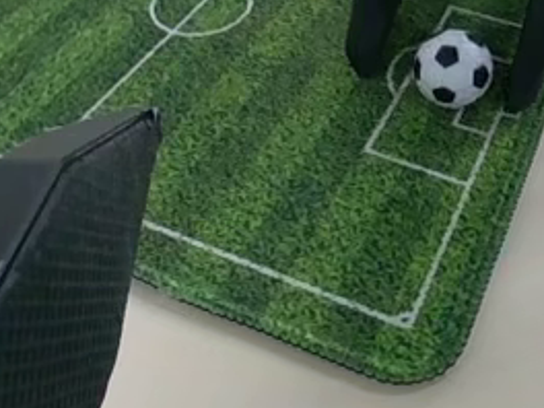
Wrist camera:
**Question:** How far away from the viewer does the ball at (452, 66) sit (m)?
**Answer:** 0.229

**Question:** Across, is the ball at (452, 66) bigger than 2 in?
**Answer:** no

